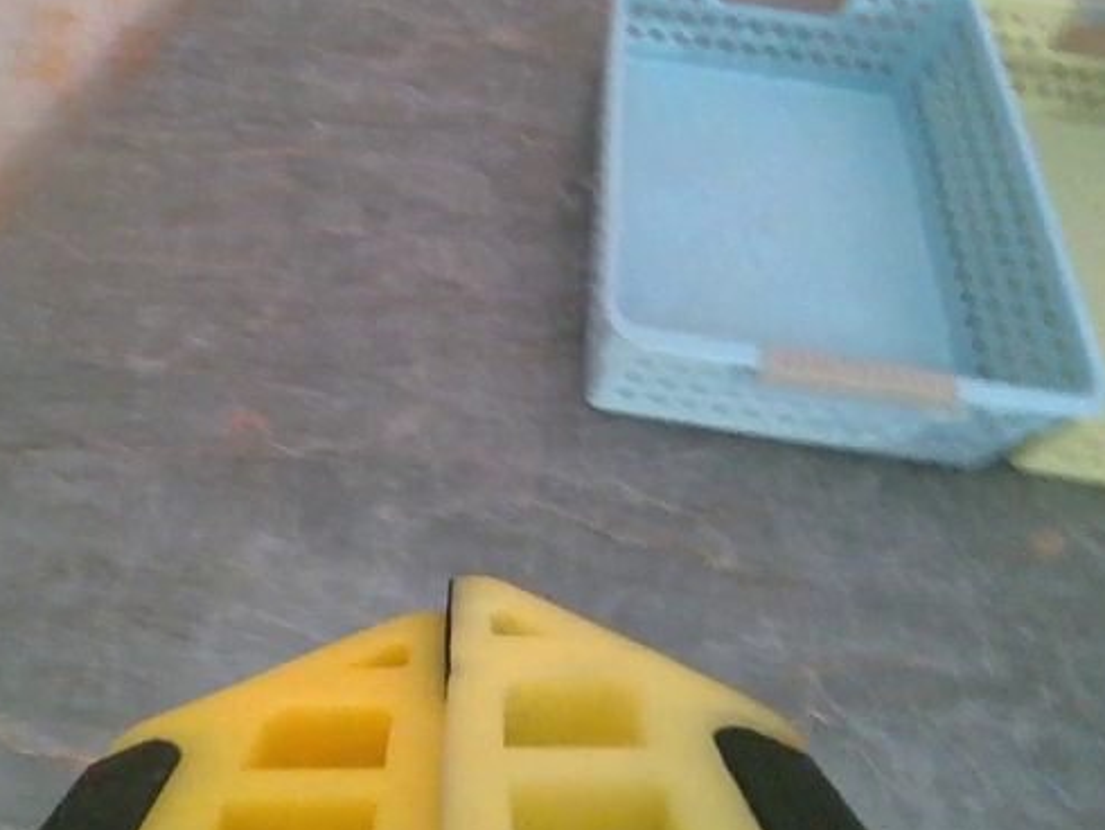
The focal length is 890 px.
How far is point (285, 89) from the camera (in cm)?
54.3
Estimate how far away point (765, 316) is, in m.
0.467
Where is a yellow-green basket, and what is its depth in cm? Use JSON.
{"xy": [1088, 64], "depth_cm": 54.4}
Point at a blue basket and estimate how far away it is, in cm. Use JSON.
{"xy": [833, 267], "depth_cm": 48.9}
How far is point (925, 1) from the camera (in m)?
0.519
